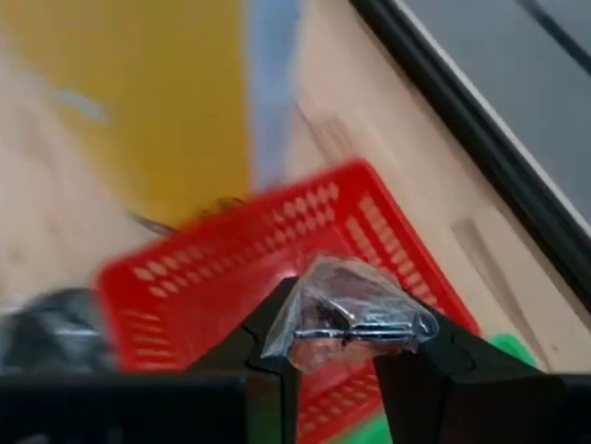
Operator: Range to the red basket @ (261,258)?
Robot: around 0.25 m
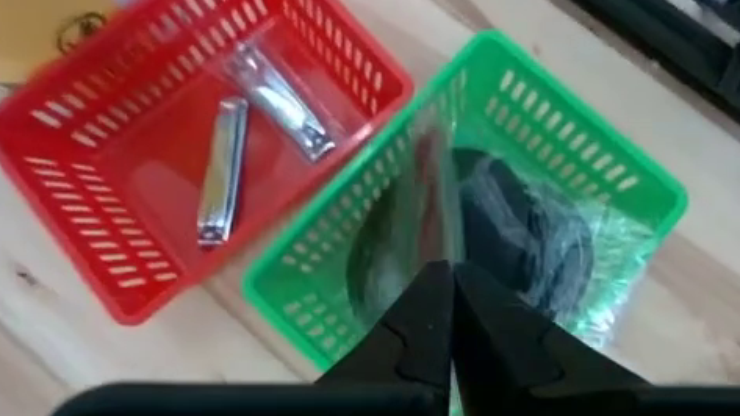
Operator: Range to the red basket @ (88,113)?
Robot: around 0.25 m
